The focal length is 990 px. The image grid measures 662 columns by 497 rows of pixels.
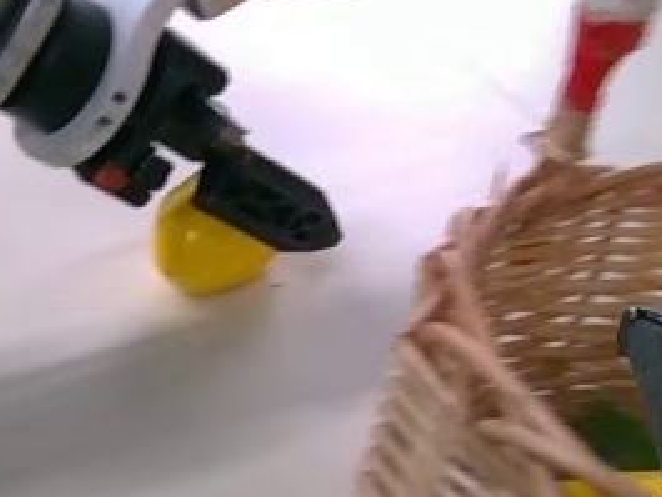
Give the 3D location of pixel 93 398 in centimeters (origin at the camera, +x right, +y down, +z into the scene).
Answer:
(-8.7, 5.5, 35.0)

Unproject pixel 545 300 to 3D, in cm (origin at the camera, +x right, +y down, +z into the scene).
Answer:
(6.6, 1.7, 31.9)

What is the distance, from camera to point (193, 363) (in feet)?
1.22

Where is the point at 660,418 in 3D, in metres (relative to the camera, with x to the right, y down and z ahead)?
(0.032, 0.017, 0.101)

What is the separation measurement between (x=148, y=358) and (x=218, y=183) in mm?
73

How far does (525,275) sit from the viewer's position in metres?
0.31

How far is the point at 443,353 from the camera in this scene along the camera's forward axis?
0.22m

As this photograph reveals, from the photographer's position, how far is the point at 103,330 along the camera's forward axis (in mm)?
385

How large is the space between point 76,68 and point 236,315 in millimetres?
130

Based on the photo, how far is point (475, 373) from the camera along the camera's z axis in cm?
21.2

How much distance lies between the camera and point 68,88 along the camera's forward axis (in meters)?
0.31

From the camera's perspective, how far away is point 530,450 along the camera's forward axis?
195 millimetres

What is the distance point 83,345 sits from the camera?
37.6cm

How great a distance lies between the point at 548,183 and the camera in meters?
0.30
